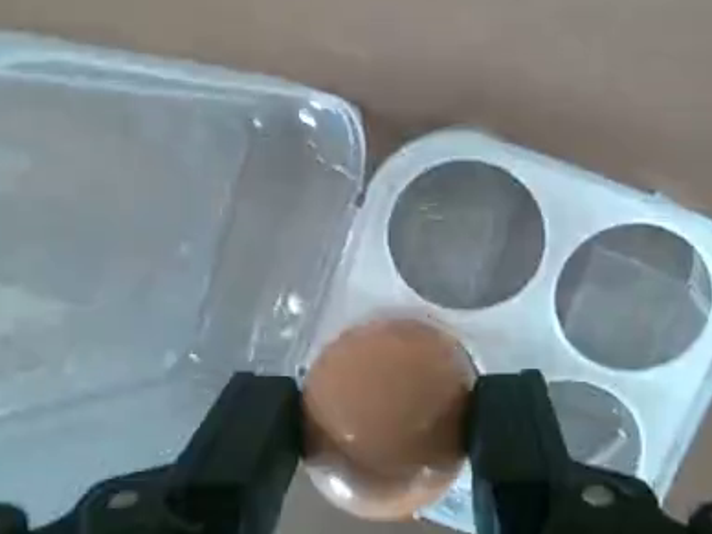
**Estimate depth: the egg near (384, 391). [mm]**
around 128 millimeters

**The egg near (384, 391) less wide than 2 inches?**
yes

